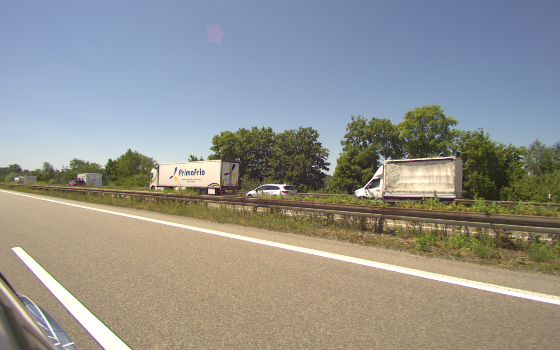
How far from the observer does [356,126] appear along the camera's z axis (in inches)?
1406

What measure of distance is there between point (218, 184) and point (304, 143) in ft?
46.4

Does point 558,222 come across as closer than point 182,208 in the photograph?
Yes

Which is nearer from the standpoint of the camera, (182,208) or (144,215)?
(144,215)

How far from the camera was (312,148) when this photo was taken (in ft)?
125

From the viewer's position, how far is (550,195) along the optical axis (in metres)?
21.1

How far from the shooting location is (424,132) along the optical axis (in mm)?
29437

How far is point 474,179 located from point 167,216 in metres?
16.7

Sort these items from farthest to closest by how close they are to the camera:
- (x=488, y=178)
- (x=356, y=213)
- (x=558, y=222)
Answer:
(x=488, y=178) > (x=356, y=213) > (x=558, y=222)

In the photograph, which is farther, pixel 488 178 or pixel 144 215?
pixel 488 178

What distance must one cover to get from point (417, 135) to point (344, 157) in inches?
333

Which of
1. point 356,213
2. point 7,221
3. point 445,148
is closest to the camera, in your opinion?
point 356,213

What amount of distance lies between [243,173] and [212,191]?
432cm

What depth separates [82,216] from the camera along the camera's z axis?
12.0m

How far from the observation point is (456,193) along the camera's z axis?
56.9ft

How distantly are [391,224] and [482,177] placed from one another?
12525 millimetres

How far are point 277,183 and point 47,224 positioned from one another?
105 ft

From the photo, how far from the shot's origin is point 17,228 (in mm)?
8955

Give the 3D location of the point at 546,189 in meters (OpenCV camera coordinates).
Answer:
(19.68, 1.08, 21.13)

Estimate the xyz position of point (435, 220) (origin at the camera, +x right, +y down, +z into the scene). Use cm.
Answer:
(364, 102, 661)

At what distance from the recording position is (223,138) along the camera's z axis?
4711cm

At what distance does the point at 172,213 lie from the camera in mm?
12687

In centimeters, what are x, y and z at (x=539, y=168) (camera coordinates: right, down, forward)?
(2162, -47, 2389)
